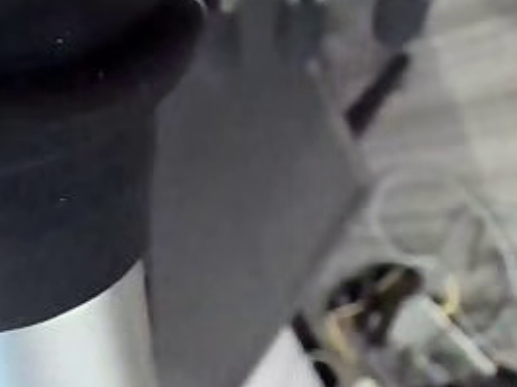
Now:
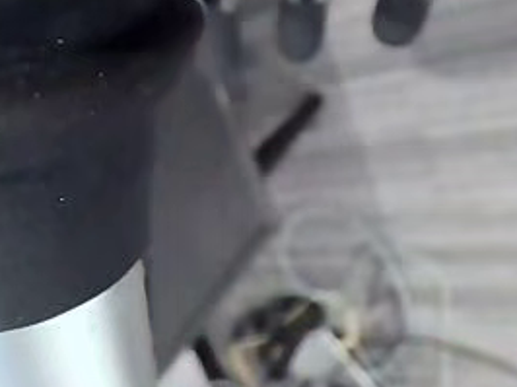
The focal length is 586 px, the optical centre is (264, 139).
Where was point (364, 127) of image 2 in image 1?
[456, 83]
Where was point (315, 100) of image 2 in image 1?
[402, 59]
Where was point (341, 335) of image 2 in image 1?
[440, 301]
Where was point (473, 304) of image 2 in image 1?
out of view
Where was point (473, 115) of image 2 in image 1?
out of view
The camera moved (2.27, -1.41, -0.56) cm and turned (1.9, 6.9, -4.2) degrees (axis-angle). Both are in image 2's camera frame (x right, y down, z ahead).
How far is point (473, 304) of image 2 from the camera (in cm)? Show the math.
In image 1: out of view, so can't triangulate
Depth by eye: about 83.1 cm
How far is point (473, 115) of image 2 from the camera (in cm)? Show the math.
In image 1: out of view, so can't triangulate
Depth by eye: about 68.8 cm
